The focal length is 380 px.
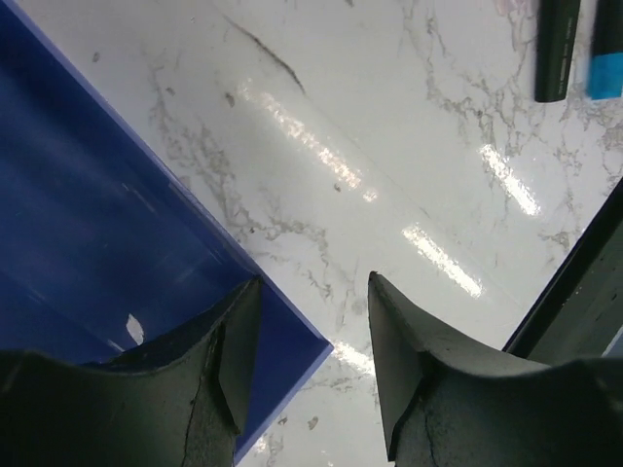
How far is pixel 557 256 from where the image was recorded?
13.49 inches

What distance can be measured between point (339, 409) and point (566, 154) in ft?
0.892

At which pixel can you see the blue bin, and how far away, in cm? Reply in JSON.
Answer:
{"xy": [98, 224], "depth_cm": 17.0}

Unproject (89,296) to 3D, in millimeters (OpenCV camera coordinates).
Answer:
(-105, 28, 175)

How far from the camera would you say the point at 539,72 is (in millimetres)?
268

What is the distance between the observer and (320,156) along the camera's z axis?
21.9cm

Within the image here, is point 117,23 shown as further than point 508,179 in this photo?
No

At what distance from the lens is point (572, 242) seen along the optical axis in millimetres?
347

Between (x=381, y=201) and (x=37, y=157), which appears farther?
(x=381, y=201)

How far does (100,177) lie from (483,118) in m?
0.237

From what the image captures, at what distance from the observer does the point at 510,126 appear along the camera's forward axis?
0.275m

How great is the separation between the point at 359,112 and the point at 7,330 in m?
0.203

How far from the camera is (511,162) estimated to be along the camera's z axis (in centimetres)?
28.5

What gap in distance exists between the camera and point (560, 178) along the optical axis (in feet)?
1.033

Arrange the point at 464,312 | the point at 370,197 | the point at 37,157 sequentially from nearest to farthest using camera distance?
the point at 37,157 < the point at 370,197 < the point at 464,312

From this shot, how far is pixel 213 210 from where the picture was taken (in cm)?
20.2

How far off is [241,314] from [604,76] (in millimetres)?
329

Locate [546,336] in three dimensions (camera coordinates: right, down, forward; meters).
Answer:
(0.223, 0.099, 0.368)
